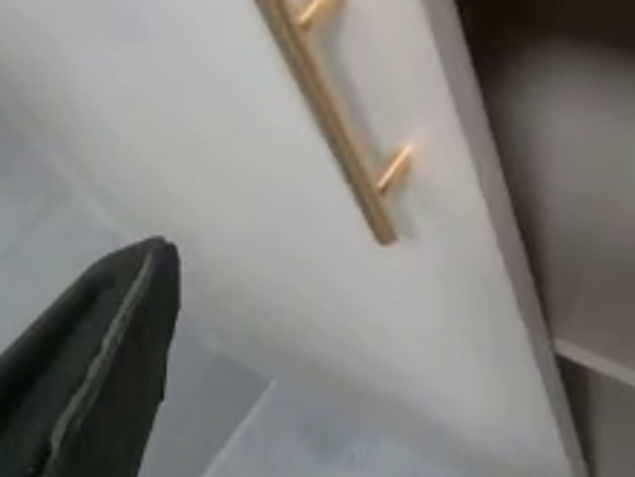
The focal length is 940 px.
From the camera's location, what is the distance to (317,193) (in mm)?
511

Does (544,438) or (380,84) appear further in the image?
(544,438)

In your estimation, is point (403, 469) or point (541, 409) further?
point (403, 469)

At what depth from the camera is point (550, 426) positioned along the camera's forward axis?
59.8cm

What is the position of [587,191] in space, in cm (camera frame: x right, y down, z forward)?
(16.8, -3.0, 57.4)

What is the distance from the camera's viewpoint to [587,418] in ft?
2.54

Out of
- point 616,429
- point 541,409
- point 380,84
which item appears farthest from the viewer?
point 616,429

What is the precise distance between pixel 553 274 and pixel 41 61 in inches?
12.91

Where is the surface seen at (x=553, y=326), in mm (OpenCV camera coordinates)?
(137, 51, 534)

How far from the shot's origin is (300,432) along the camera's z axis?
3.379 feet

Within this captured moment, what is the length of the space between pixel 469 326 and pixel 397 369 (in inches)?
5.97

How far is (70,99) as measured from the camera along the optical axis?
623mm

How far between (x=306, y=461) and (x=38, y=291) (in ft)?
1.14

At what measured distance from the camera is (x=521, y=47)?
66.0cm

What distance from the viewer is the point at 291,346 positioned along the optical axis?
812 millimetres

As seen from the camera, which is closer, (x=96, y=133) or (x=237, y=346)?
(x=96, y=133)

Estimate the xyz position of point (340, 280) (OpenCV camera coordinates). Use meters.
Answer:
(0.016, 0.027, 0.605)

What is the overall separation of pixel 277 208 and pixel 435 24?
250 mm

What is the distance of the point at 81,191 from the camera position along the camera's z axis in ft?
2.59

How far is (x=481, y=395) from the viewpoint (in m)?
0.62

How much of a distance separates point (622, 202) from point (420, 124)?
0.23 metres

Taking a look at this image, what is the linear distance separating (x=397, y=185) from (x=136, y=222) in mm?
389

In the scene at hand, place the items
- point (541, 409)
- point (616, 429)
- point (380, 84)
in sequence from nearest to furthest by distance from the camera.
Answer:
point (380, 84), point (541, 409), point (616, 429)
